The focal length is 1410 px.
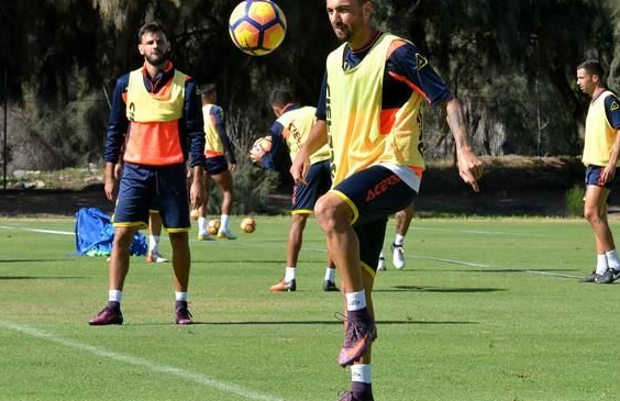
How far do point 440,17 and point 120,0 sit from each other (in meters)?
10.9

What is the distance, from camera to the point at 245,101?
143 feet

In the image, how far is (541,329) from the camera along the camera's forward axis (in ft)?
38.2

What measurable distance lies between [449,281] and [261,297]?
3096 mm

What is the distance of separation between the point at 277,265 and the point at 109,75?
24.5 m

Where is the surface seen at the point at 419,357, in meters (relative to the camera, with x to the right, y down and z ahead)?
(0.76, 1.09, 9.76)

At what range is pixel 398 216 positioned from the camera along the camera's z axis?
18.3 metres

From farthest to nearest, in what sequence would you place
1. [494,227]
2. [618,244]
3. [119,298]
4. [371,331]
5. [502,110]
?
[502,110], [494,227], [618,244], [119,298], [371,331]

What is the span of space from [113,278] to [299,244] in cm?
385

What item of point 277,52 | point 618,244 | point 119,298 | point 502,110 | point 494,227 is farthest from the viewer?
point 502,110

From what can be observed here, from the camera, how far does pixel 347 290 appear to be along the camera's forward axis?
7450 millimetres

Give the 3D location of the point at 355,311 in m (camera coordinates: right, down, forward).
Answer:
(0.24, 0.58, 7.40)

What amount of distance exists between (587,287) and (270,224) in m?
17.4

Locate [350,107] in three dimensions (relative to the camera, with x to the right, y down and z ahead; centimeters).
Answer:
(22, -52, 780)

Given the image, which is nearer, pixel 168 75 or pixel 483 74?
pixel 168 75

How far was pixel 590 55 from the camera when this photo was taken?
42.5 metres

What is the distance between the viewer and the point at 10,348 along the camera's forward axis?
1013 centimetres

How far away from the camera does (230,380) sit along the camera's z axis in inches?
340

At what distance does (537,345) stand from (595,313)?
2606 mm

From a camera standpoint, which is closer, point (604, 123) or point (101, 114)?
point (604, 123)

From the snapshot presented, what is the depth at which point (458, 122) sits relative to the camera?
752 centimetres

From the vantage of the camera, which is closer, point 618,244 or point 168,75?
point 168,75

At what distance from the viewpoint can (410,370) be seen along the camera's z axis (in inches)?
359
